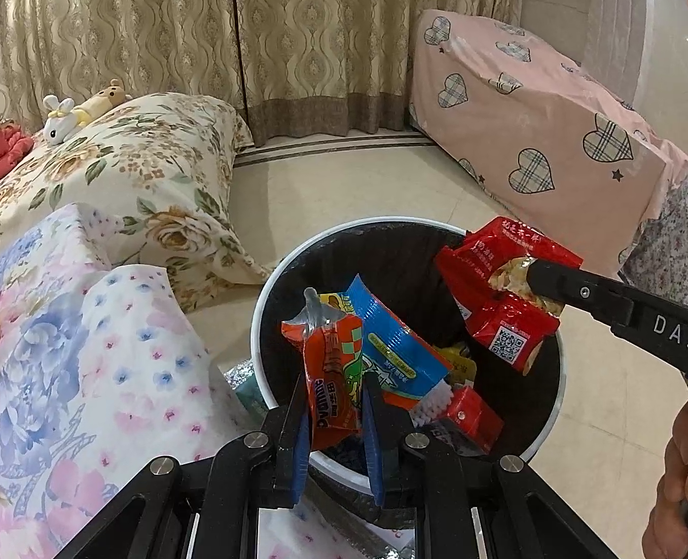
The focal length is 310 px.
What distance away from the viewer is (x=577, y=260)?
0.437 feet

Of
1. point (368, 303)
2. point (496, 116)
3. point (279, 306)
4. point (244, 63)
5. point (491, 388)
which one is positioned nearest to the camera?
point (368, 303)

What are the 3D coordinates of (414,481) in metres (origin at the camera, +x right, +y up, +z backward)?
(0.018, -0.049, -0.064)

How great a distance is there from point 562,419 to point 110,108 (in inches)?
67.62

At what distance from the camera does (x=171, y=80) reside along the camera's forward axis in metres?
1.206

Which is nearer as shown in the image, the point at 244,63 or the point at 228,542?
the point at 228,542

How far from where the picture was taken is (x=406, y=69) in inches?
58.52

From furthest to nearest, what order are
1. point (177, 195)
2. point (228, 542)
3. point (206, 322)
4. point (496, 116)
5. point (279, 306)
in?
point (496, 116) > point (206, 322) > point (177, 195) > point (279, 306) > point (228, 542)

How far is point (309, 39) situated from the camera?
50.53 inches

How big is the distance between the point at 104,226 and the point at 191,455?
487 mm

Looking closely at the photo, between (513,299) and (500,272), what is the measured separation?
17 mm

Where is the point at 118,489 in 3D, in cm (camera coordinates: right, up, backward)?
(-14.1, -12.8, -12.3)

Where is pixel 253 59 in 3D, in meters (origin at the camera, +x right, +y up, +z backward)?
(-0.450, 1.150, -1.274)

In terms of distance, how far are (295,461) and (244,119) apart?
68.96 inches

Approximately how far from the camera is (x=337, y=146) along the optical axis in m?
1.573

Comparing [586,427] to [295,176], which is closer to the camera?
[586,427]

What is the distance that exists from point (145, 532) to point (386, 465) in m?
0.060

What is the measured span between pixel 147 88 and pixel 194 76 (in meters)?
0.257

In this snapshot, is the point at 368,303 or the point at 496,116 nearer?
the point at 368,303

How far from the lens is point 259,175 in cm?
135.7

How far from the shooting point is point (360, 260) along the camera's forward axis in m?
0.257

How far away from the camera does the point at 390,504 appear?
2.44 inches

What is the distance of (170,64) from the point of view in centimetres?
113.7
